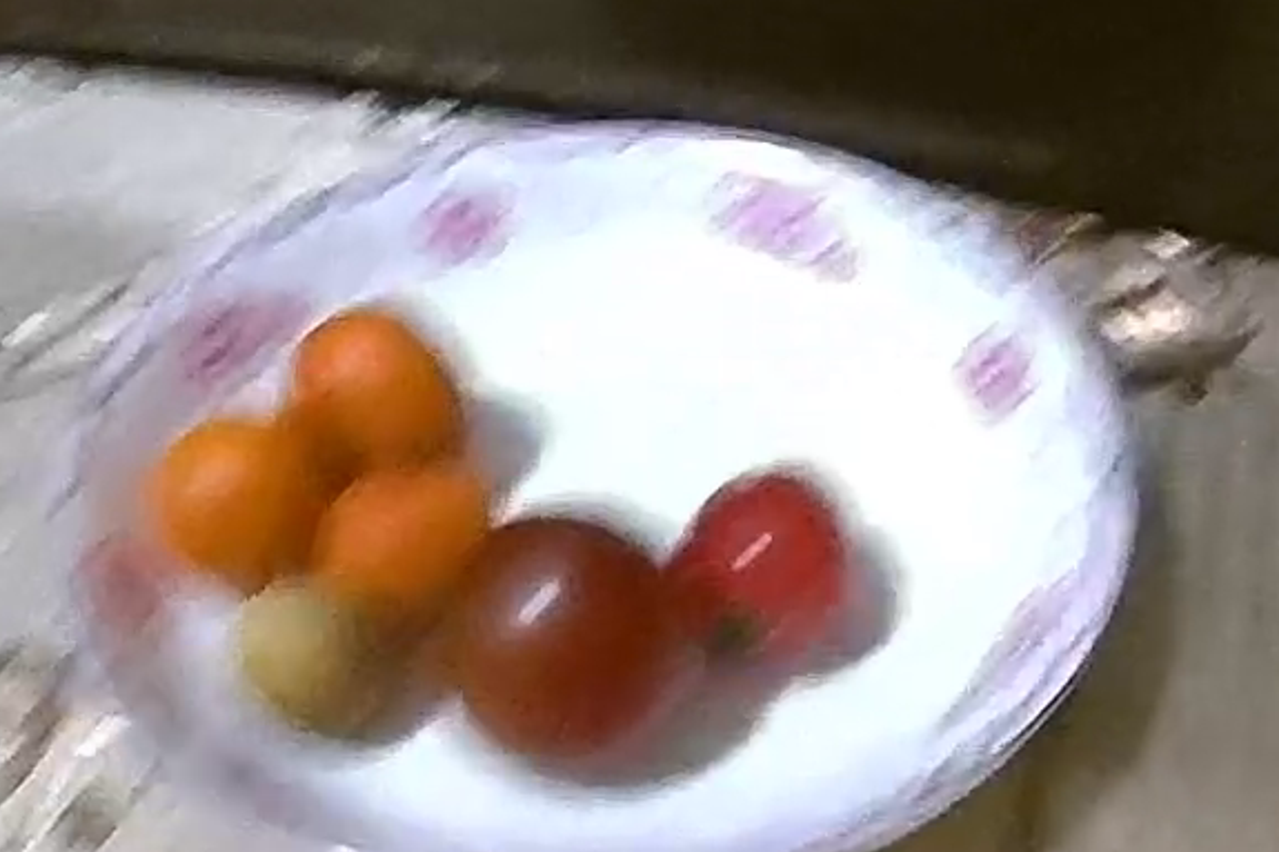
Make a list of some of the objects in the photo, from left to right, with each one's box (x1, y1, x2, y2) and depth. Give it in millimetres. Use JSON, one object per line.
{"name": "small orange fruit", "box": [145, 416, 327, 592], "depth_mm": 268}
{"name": "small orange fruit", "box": [289, 307, 465, 467], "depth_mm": 278}
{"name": "small orange fruit", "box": [314, 460, 492, 627], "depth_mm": 261}
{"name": "dark red tomato", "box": [445, 516, 681, 763], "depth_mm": 233}
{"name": "dark red tomato", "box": [665, 469, 852, 667], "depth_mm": 250}

